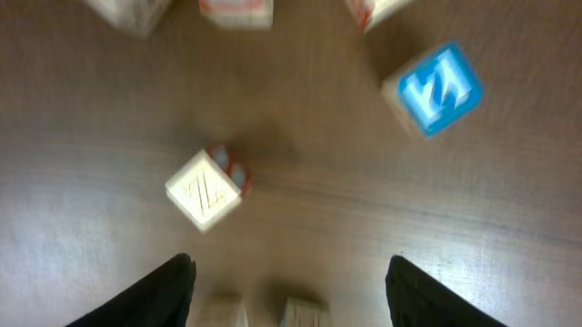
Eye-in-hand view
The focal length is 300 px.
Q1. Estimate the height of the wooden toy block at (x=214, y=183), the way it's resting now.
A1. 3 centimetres

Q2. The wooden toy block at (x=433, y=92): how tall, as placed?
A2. 3 centimetres

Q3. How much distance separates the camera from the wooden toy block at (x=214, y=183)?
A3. 15 centimetres

